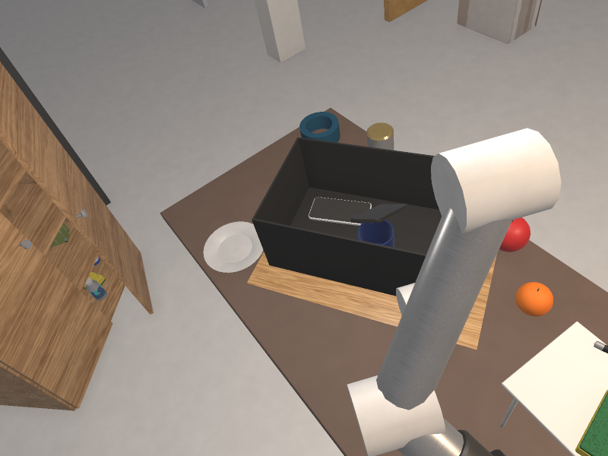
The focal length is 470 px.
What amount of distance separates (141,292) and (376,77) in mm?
1640

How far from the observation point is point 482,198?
0.39m

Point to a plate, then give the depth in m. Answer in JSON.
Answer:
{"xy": [232, 247], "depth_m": 1.158}

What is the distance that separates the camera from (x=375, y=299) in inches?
39.80

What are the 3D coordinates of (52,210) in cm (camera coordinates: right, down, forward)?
(-85.1, -5.8, 160.0)

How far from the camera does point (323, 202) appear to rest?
1.19 m

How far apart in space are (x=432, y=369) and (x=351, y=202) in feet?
2.45

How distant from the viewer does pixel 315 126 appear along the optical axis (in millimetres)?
1378

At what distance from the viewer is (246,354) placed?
1650 mm

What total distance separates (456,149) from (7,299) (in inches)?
53.48

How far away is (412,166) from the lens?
105.3 cm

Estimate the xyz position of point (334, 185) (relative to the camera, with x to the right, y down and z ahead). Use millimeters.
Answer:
(77, -108, 1203)

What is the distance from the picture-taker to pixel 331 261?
0.99 metres

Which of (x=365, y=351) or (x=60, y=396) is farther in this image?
(x=60, y=396)

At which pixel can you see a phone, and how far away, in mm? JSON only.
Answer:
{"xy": [337, 210], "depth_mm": 1169}

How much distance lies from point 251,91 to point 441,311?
2.39 m

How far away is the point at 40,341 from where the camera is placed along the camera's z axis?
1451 millimetres

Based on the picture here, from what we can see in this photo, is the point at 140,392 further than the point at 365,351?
Yes

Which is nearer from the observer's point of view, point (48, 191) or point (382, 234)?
point (382, 234)
